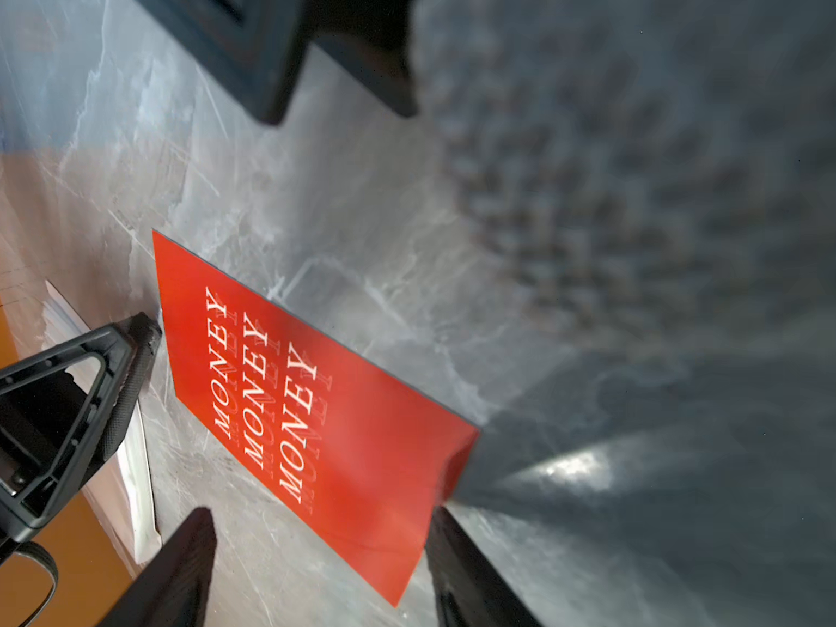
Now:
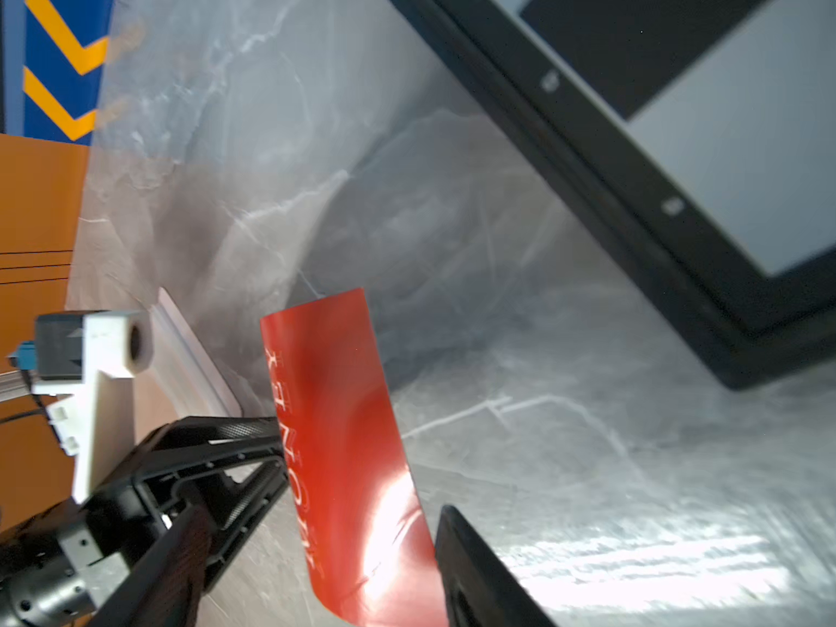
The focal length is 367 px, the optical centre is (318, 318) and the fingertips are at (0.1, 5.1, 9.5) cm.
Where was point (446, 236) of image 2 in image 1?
[179, 104]
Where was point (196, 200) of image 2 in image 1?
[29, 172]
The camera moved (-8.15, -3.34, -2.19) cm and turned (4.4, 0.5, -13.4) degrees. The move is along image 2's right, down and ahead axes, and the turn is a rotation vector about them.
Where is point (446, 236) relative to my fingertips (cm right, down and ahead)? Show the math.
In image 1: (179, 104)
Lens distortion: small
Without the rotation = (179, 104) rotated by (-4.4, -0.5, 13.4) degrees = (230, 114)
Shift in x = 230 - 446 = -216 px
Pixels from centre = 230 - 318 = -88 px
Depth = (focal length * move right - pixels from centre * move ahead) / shift = (367 * (-8.15) - (-88) * (-2.19)) / (-216) = (-2991.05 - 192.72) / (-216) = -3183.77 / (-216) = 14.7 cm
Right of the camera ~ 5.1 cm
Down from the camera ~ -3.1 cm
Offset = (right, down, depth) - fingertips = (5.1, -3.1, 14.7) - (0.1, 5.1, 9.5) = (5.0, -8.2, 5.2) cm
Would the fingertips close on that exact spot? no
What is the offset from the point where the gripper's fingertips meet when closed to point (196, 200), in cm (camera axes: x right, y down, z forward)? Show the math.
In image 1: (29, 172)
Lens distortion: small
Without the rotation = (29, 172) rotated by (-4.4, -0.5, 13.4) degrees = (71, 142)
Shift in x = 71 - 196 = -125 px
Pixels from centre = 71 - 318 = -247 px
Depth = (focal length * move right - pixels from centre * move ahead) / shift = (367 * (-8.15) - (-247) * (-2.19)) / (-125) = (-2991.05 - 540.93) / (-125) = -3531.98 / (-125) = 28.3 cm
Right of the camera ~ -9.4 cm
Down from the camera ~ -8.4 cm
Offset = (right, down, depth) - fingertips = (-9.4, -8.4, 28.3) - (0.1, 5.1, 9.5) = (-9.5, -13.5, 18.8) cm
Would the fingertips close on that exact spot? no
